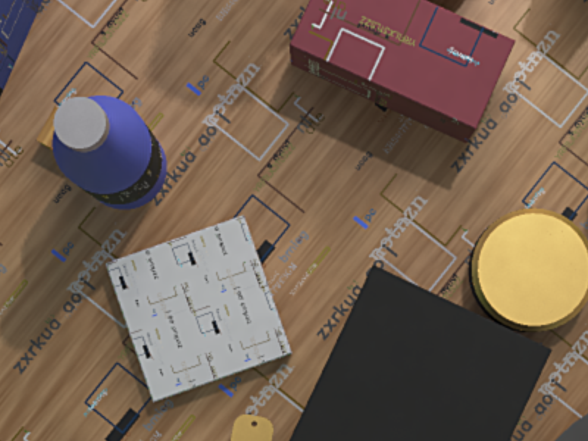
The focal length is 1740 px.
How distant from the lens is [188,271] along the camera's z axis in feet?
3.954

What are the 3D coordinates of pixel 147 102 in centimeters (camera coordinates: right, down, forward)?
(-10.3, -8.4, 123.8)

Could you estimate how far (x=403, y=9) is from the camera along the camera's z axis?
1162mm

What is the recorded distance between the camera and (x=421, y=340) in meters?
1.181

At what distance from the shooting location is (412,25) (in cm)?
116.1

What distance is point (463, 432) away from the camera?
1176mm

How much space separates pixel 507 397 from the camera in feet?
3.863

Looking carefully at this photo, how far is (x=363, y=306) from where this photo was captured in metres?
1.184

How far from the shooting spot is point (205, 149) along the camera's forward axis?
1.234m

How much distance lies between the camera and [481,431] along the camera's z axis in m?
1.176
